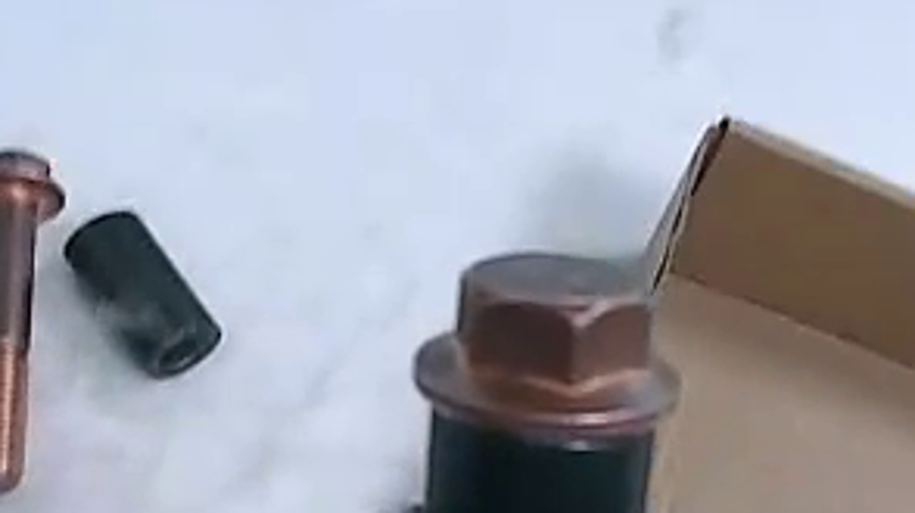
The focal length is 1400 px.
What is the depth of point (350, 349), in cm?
32.8
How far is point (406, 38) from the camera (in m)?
0.391
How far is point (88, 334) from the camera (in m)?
0.311
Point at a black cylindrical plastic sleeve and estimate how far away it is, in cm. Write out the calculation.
Position in the image: (144, 303)
Edge pixels: (88, 222), (191, 366)
Apparent size = √((191 - 88)² + (366 - 222)²) = 177 px
Actual size ≈ 4.2 cm
Depth = focal length · actual size / apparent size = 1400 · 4.2 / 177 = 33.2 cm
